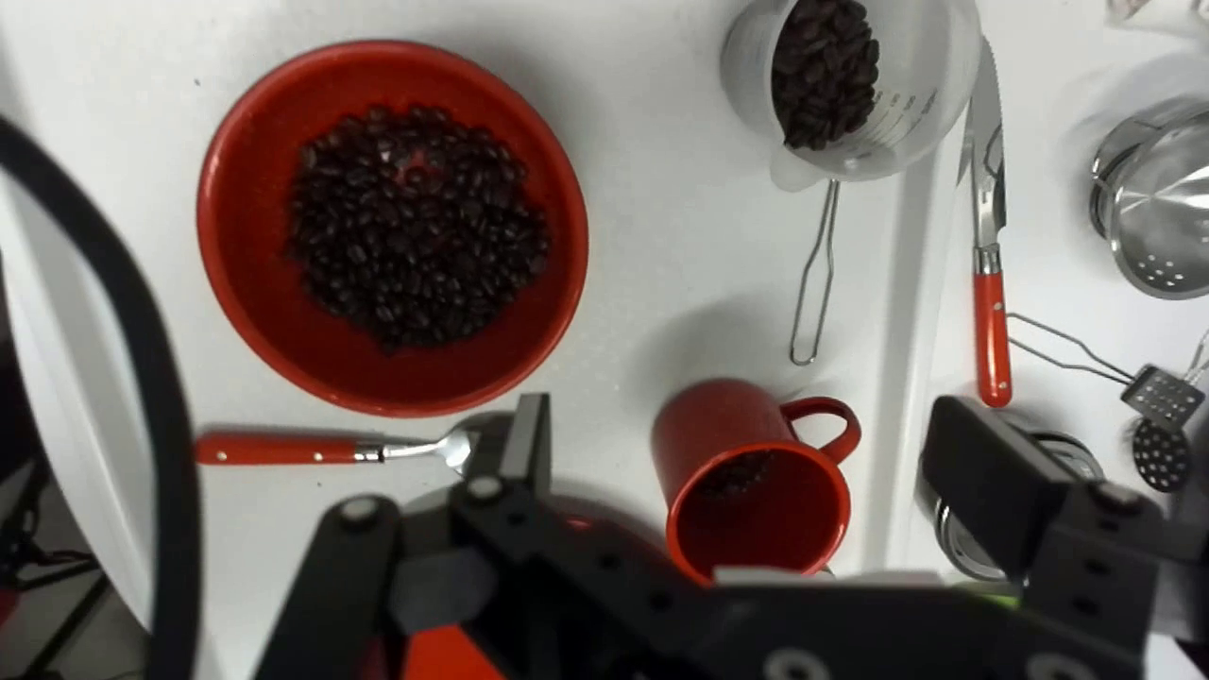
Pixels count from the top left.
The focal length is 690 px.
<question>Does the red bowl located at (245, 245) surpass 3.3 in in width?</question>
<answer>yes</answer>
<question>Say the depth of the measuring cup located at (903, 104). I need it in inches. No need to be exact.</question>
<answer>14 in</answer>
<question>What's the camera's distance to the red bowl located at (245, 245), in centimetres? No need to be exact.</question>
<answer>31 cm</answer>
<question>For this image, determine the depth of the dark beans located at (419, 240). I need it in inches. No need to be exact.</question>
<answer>14 in</answer>
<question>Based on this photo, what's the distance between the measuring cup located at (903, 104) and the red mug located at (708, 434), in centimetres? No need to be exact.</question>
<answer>19 cm</answer>
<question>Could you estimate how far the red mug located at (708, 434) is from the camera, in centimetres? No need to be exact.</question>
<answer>35 cm</answer>
